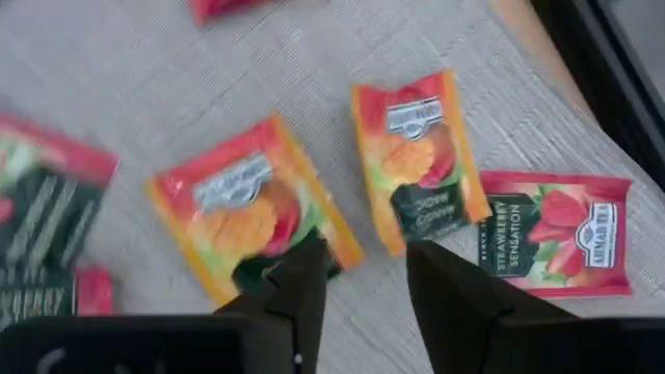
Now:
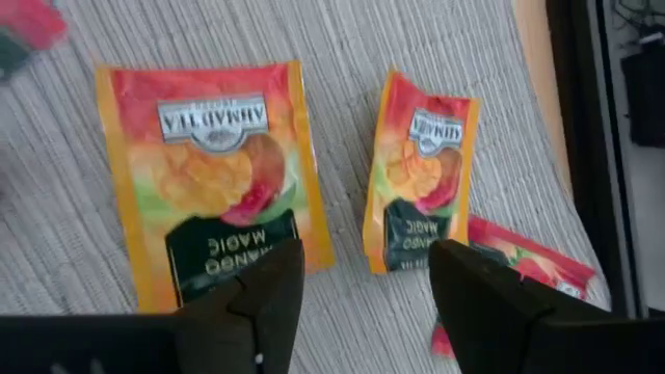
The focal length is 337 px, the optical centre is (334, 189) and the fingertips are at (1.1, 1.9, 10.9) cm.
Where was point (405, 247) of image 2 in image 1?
[420, 223]
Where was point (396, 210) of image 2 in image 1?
[403, 195]
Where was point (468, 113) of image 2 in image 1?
[443, 85]
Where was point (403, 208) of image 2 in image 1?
[409, 191]
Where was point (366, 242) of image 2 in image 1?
[381, 233]
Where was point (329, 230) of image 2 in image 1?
[352, 230]
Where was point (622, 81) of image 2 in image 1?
out of view
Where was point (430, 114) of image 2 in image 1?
[404, 105]
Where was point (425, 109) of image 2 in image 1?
[397, 103]
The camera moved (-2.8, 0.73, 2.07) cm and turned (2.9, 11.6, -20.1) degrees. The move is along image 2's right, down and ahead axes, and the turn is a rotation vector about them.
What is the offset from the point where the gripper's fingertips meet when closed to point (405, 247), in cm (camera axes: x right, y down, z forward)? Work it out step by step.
Same point in image 1: (420, 223)
Lens distortion: small
Corrected for the turn = (420, 223) rotated by (-2.9, -11.6, 20.1) degrees = (332, 254)
Parallax in x = 332 − 405 = -73 px
Pixels from centre = 332 − 334 = -2 px
Depth = (focal length × move right − pixels from centre × move ahead) ÷ parallax = (337 × (-2.8) − (-2) × 2.07) ÷ (-73) = (-943.6 − (-4.14)) ÷ (-73) = -939.46 ÷ (-73) = 12.9 cm
Right of the camera = (x − centre x) × depth ÷ focal length = (405 − 334) × 12.9 ÷ 337 = 2.7 cm
Down from the camera = (y − centre y) × depth ÷ focal length = (247 − 189) × 12.9 ÷ 337 = 2.2 cm
Offset = (right, down, depth) − fingertips = (2.7, 2.2, 12.9) − (1.1, 1.9, 10.9) = (1.6, 0.3, 2.0) cm
Between the fingers? no
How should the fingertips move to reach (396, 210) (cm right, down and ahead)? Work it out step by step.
Same point in image 1: (403, 195)
Lens distortion: small
Corrected for the turn = (403, 195) rotated by (-2.9, -11.6, 20.1) degrees = (326, 223)
Parallax in x = 326 − 396 = -70 px
Pixels from centre = 326 − 334 = -8 px
Depth = (focal length × move right − pixels from centre × move ahead) ÷ parallax = (337 × (-2.8) − (-8) × 2.07) ÷ (-70) = (-943.6 − (-16.56)) ÷ (-70) = -927.04 ÷ (-70) = 13.2 cm
Right of the camera = (x − centre x) × depth ÷ focal length = (396 − 334) × 13.2 ÷ 337 = 2.4 cm
Down from the camera = (y − centre y) × depth ÷ focal length = (210 − 189) × 13.2 ÷ 337 = 0.8 cm
Offset = (right, down, depth) − fingertips = (2.4, 0.8, 13.2) − (1.1, 1.9, 10.9) = (1.3, -1.1, 2.3) cm
Between the fingers? no
